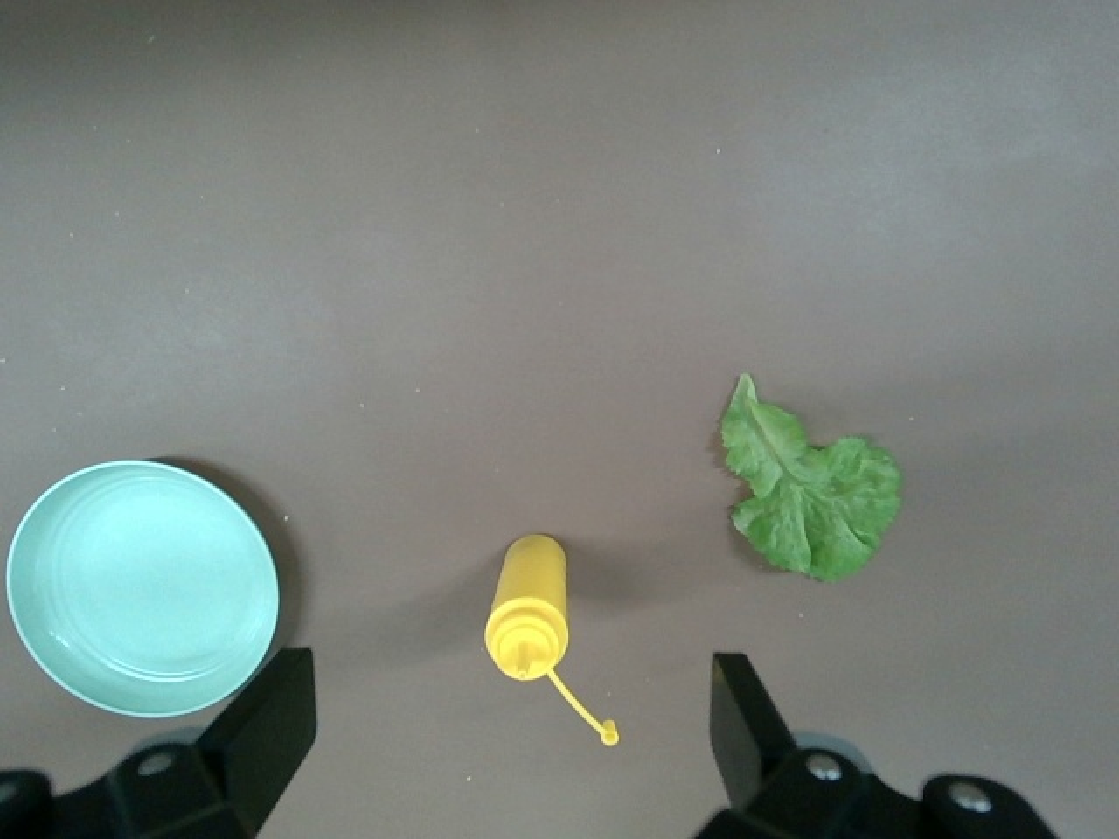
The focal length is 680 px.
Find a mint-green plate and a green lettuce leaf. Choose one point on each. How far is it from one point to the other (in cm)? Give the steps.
Mint-green plate: at (145, 589), depth ≈ 51.6 cm
Green lettuce leaf: at (822, 507), depth ≈ 50.9 cm
Offset in the image plane ≈ 52.0 cm
Depth offset = 51.6 − 50.9 = 0.7 cm
Straight-line distance = √(offset in the image plane² + depth offset²) = √(52.0² + 0.7²) = 52.0 cm
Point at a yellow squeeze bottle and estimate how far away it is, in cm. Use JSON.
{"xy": [527, 628], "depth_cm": 37.2}
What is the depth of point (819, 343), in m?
0.501
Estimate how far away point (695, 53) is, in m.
0.473
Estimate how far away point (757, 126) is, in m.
0.479
